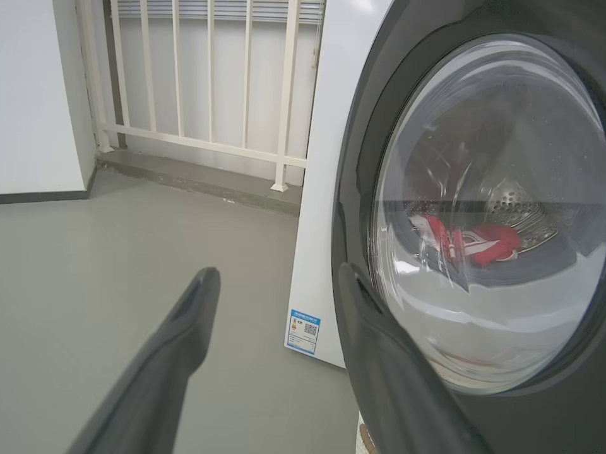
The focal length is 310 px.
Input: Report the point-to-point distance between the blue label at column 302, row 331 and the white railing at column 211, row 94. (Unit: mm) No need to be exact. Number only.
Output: 914
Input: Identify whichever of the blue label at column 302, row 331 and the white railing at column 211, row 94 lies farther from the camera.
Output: white railing
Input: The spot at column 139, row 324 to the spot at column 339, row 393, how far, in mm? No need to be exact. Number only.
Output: 423
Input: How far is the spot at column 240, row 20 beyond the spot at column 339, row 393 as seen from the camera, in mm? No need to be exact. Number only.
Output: 402
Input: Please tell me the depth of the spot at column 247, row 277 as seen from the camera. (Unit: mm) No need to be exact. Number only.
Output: 823
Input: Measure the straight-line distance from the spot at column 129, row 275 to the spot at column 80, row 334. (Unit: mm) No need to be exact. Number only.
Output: 195
